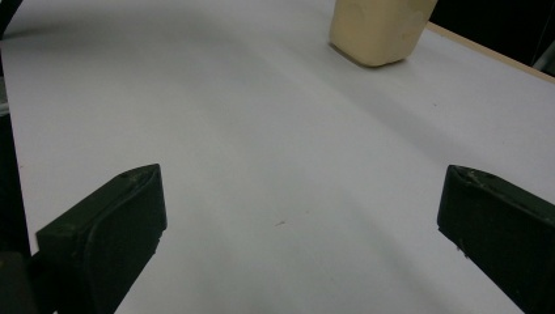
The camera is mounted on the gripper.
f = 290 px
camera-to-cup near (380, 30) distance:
10.9 inches
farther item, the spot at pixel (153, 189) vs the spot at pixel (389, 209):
the spot at pixel (389, 209)
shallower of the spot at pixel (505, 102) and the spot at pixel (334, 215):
the spot at pixel (334, 215)
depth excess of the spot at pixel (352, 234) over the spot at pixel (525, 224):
4.1 inches
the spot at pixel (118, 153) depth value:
7.7 inches
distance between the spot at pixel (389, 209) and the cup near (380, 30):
7.4 inches
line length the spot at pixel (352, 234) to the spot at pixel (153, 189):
4.9 inches
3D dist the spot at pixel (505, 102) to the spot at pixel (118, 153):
14.2 inches
